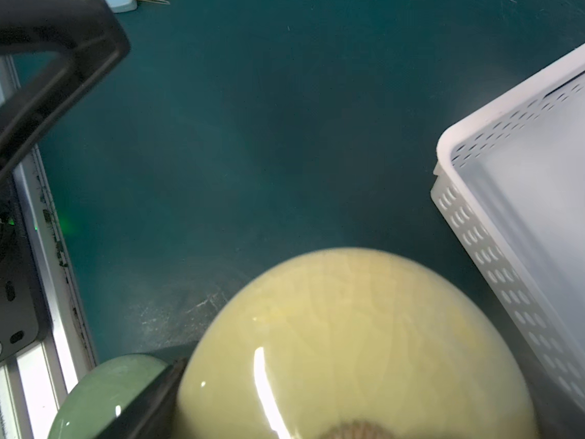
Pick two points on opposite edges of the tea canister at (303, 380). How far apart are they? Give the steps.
Physical size: about 7.7 cm
Edges: (181, 380), (524, 380)
Size in the image = 524 - 181 = 343 px
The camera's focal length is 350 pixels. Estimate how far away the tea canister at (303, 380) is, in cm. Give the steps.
Depth = focal length * physical size / size in the image = 350 * 7.7 / 343 = 7.9 cm
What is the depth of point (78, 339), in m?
0.274
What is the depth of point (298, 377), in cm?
7.1
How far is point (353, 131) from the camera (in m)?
0.318
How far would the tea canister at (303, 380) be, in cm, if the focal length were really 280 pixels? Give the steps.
Depth = focal length * physical size / size in the image = 280 * 7.7 / 343 = 6.3 cm
